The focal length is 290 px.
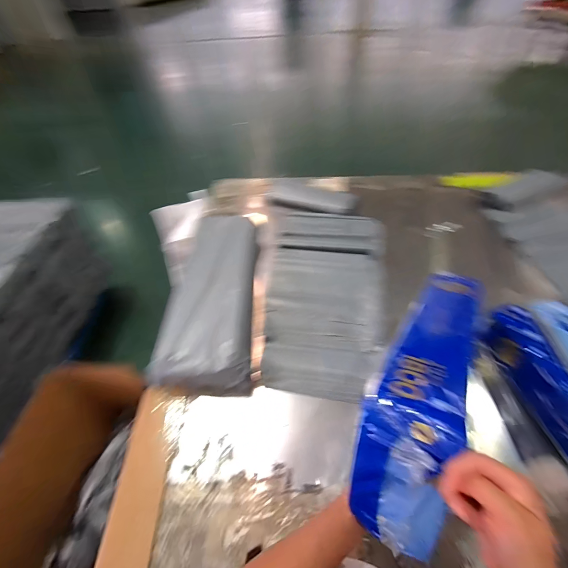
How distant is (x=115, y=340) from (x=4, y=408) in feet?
2.22

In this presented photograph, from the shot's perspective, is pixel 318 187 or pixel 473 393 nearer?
pixel 473 393

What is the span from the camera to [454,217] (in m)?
1.33

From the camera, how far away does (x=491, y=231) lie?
113.7cm

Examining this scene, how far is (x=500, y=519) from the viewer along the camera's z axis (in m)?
0.24

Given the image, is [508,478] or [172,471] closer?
[508,478]

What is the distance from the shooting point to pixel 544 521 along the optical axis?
232 mm

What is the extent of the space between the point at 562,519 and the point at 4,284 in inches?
76.70

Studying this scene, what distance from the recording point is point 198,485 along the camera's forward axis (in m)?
0.65

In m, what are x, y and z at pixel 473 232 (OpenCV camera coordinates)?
(0.796, -0.214, 1.209)

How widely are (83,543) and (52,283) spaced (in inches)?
48.78

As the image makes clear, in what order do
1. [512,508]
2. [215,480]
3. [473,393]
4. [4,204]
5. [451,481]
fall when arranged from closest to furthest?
1. [512,508]
2. [451,481]
3. [215,480]
4. [473,393]
5. [4,204]

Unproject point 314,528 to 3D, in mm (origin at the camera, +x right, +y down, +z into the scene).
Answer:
(43, 346, 407)

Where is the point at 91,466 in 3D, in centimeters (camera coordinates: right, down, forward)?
(-52.2, 49.5, 78.1)

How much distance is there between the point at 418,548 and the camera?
1.105ft

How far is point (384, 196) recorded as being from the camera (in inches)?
62.03

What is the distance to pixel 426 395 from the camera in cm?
33.3

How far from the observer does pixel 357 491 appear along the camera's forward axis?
0.38 meters

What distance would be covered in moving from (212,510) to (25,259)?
1.42 m

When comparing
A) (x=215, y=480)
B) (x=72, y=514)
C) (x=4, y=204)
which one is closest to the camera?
(x=215, y=480)

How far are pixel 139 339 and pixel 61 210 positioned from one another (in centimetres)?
90.9

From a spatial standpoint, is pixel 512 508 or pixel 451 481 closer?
pixel 512 508

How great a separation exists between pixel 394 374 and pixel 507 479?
0.14m
